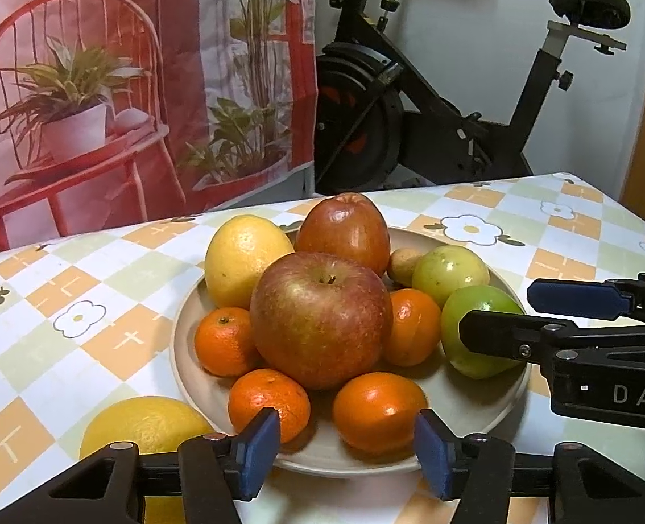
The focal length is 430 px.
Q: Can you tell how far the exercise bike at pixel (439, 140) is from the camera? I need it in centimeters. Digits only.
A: 117.0
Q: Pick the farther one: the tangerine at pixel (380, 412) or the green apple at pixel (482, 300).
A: green apple
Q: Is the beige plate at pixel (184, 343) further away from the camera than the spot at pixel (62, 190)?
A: No
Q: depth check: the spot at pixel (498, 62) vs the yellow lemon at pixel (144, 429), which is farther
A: spot at pixel (498, 62)
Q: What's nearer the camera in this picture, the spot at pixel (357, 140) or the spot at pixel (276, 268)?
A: spot at pixel (276, 268)
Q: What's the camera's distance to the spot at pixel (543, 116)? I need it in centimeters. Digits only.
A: 117.2
